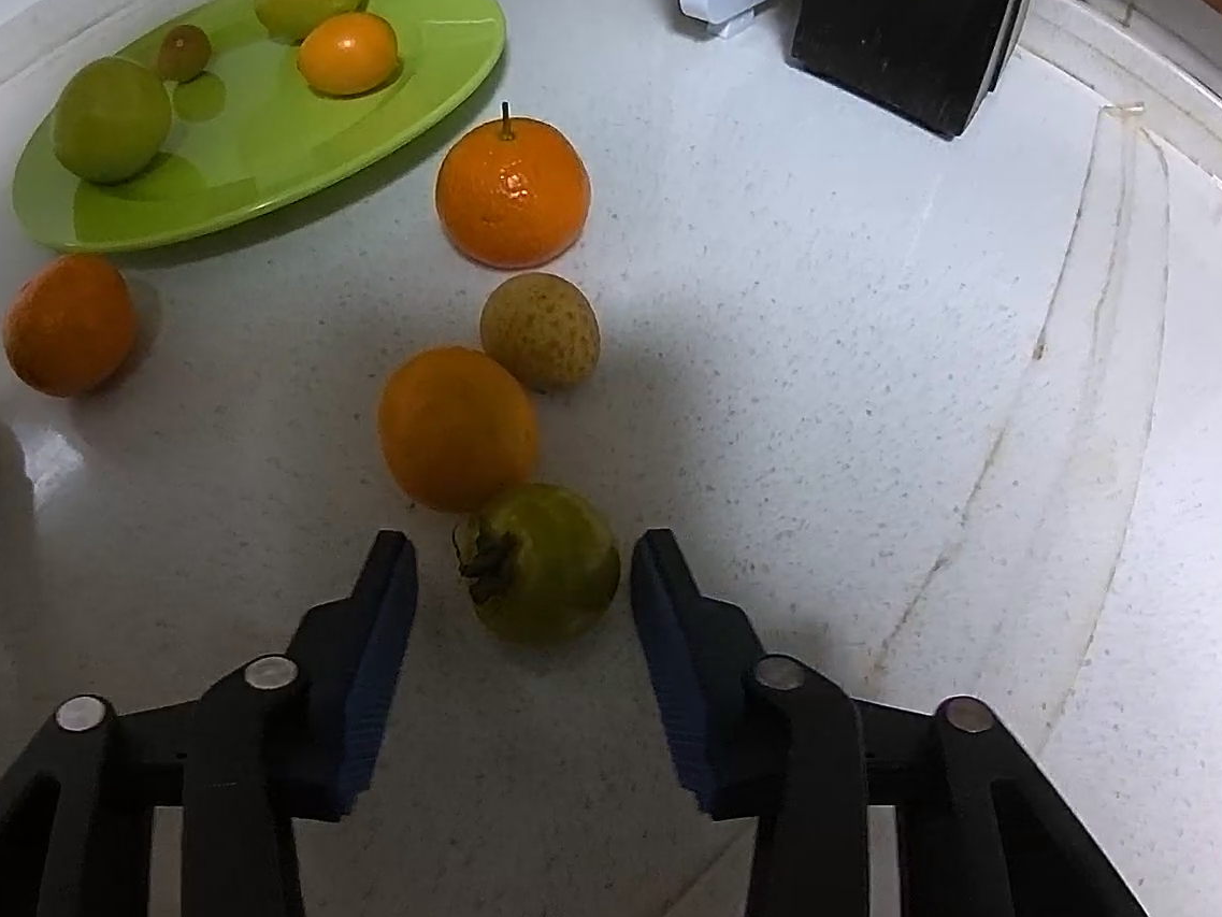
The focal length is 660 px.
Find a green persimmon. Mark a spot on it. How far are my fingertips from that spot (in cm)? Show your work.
Where the fingertips would meet: pixel (529, 550), depth ~ 12.9 cm
Green persimmon: pixel (545, 564), depth ~ 10.7 cm
Forward = object depth - fingertip depth = 10.7 - 12.9 = -2.2 cm
Right of the fingertips ~ 0.2 cm
Down from the fingertips ~ -0.4 cm
Straight-line distance = sqrt(forward**2 + right**2 + down**2) = sqrt((-2.2)**2 + 0.2**2 + (-0.4)**2) = 2.2 cm
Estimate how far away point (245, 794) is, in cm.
5.3
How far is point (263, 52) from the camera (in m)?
0.275
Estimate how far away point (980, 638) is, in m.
0.111
